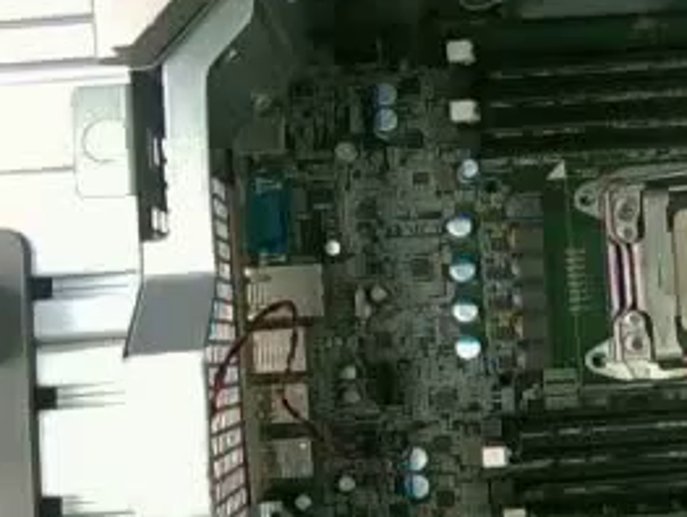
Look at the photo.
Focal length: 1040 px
Find the distance between the spot at (58, 228) and the camera.
Answer: 0.389 m
What is the true 3D distance from the spot at (468, 244) to the spot at (398, 246)?
Answer: 0.024 m
How far away does the spot at (581, 137) sit from the point where this was shot?
Answer: 0.356 m
